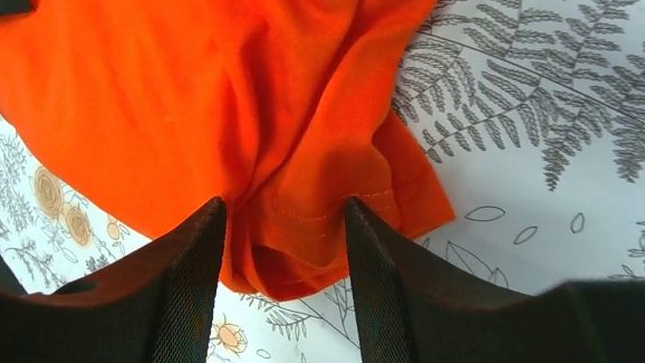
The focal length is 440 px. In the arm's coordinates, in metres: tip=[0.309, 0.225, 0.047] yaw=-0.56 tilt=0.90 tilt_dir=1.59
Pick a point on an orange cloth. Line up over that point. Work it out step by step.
Orange cloth: pixel (212, 43)
Going straight down, the gripper lands at: (288, 203)
Error right in the image ≈ -0.025 m
Error up in the image ≈ 0.054 m
Image right, in the arm's axes = (cos(yaw), sin(yaw)) = (cos(-0.56), sin(-0.56)) = (0.847, -0.531)
Image up, in the arm's axes = (-sin(yaw), cos(yaw)) = (0.531, 0.847)
Move = error right × image right + error up × image up = -0.025 × (0.847, -0.531) + 0.054 × (0.531, 0.847) = (0.007, 0.059) m
Target = tip + move = (0.309, 0.225) + (0.007, 0.059) = (0.316, 0.284) m
Length of the move = √(0.007² + 0.059²) = 0.059 m
Lined up already (within 0.02 m)? 0.059 ≥ 0.02, so no
